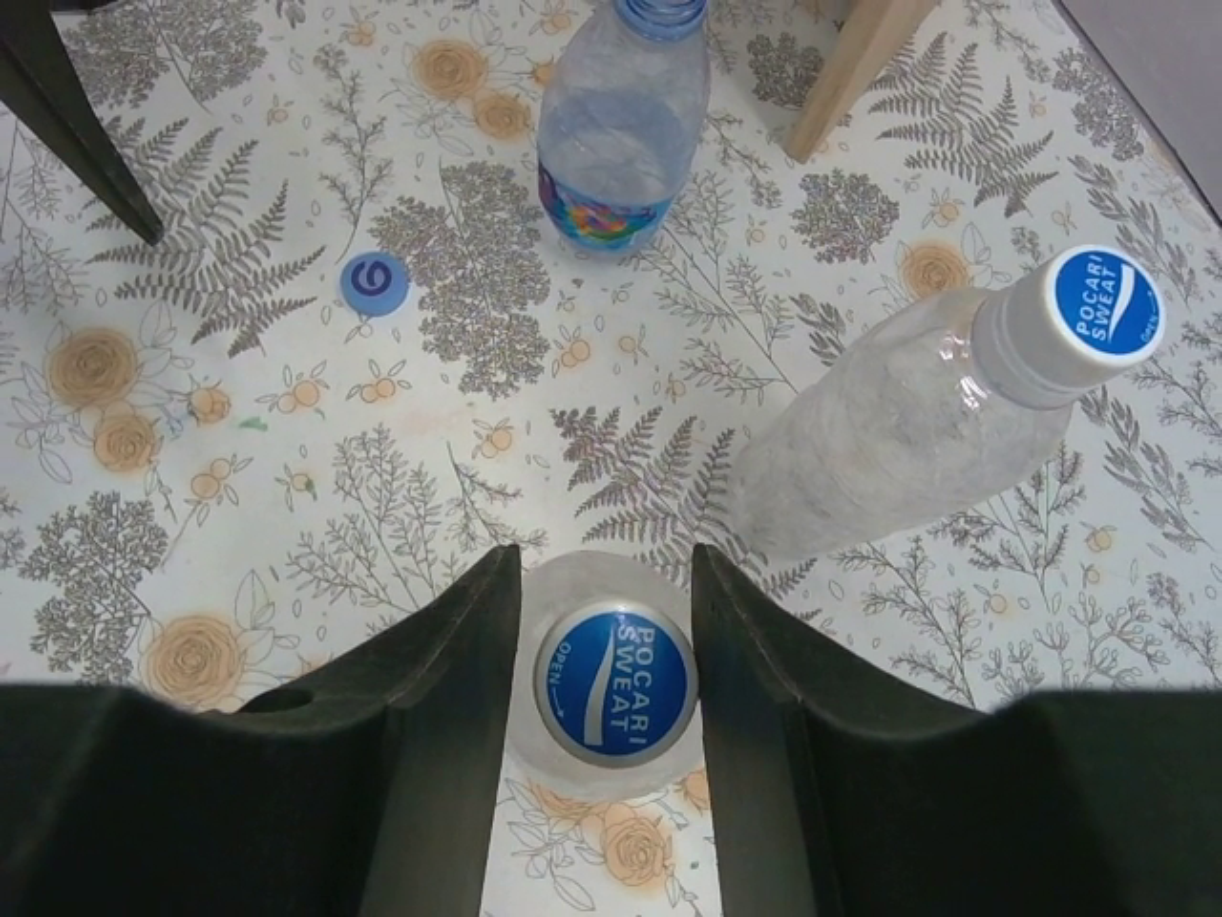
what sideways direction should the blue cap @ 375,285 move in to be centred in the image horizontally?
right
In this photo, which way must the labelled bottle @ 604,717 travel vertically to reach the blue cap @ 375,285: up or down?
up
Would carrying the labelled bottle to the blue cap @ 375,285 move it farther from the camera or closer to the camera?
farther
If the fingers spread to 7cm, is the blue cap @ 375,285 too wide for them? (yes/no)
No
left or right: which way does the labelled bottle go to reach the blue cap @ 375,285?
left
